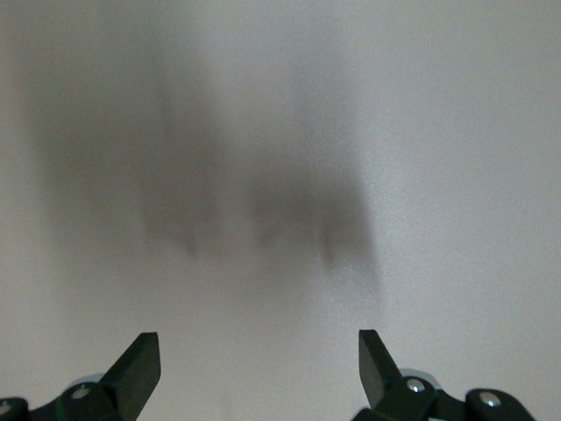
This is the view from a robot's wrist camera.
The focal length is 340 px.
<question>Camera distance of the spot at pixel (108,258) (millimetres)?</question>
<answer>238</answer>
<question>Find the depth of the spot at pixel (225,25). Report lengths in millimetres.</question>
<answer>218</answer>
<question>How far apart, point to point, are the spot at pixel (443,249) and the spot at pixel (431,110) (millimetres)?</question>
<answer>88</answer>
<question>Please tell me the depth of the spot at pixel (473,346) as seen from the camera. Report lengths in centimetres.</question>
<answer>22.0</answer>
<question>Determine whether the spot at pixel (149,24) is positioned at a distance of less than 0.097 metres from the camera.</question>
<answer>no</answer>
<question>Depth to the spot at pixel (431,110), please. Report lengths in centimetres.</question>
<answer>21.1</answer>
